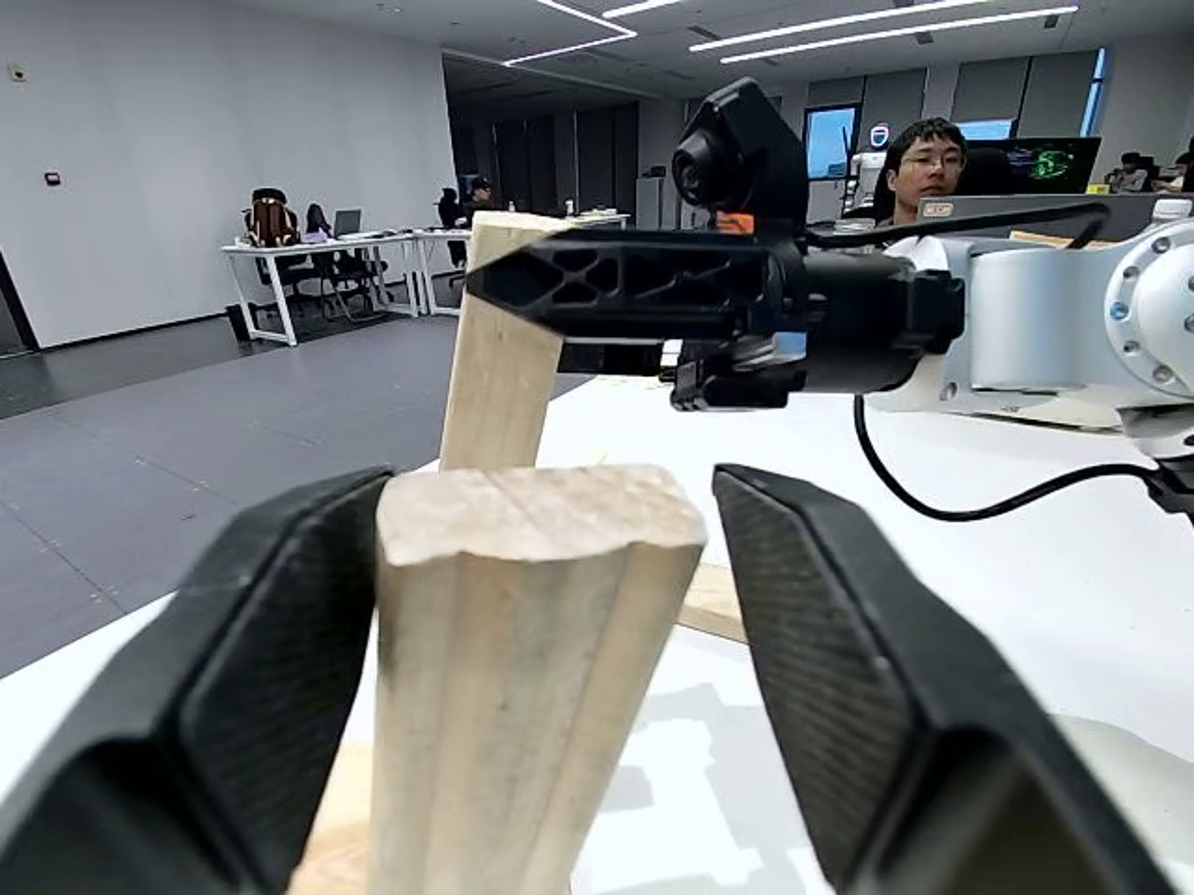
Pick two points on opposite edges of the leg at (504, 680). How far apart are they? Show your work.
Actual size ≈ 4.3 cm
Endpoints: (379, 678), (646, 683)
Apparent size = √((646 - 379)² + (683 - 678)²) = 267 px
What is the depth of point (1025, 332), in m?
0.19
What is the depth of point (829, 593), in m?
0.07
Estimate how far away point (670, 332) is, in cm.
16.8
